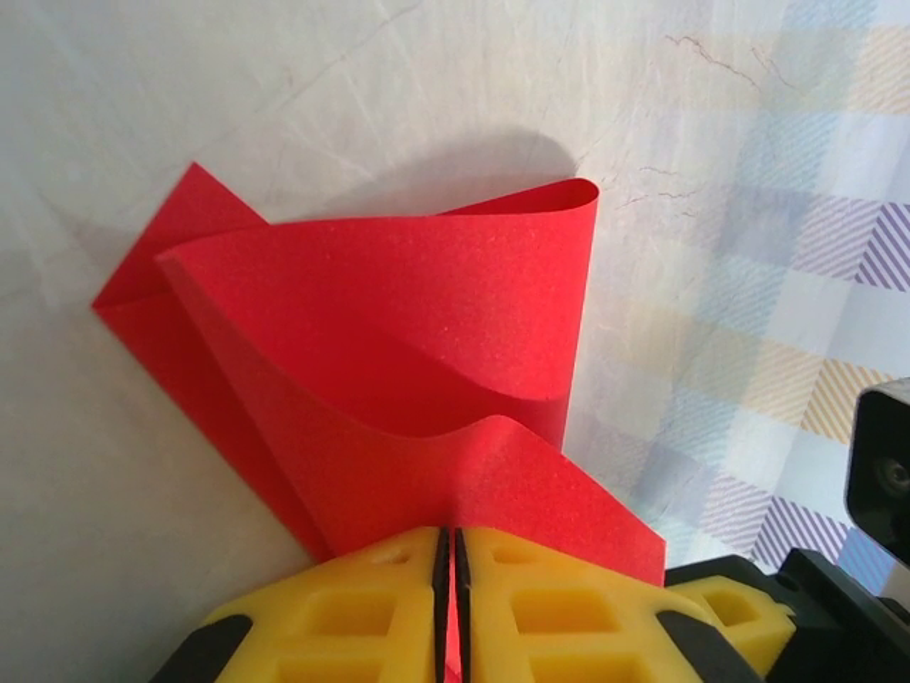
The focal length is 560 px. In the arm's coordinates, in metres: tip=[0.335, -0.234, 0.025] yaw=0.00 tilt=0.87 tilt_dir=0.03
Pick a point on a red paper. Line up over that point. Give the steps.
Red paper: pixel (374, 366)
Going straight down, the gripper lands at: (417, 533)
Offset right in the image ≈ -0.008 m
Offset up in the image ≈ 0.037 m
Image right, in the arm's axes = (cos(yaw), sin(yaw)) = (cos(0.00), sin(0.00)) = (1.000, 0.000)
Image up, in the arm's axes = (-sin(yaw), cos(yaw)) = (0.000, 1.000)
Move = offset right * image right + offset up * image up = -0.008 * (1.000, 0.000) + 0.037 * (0.000, 1.000) = (-0.008, 0.037) m
New position = tip + move = (0.335, -0.234) + (-0.008, 0.037) = (0.327, -0.197) m
Length of the move = sqrt((-0.008)^2 + 0.037^2) = 0.038 m
Lined up before the move (within 0.02 m)? 0.038 >= 0.02, so no
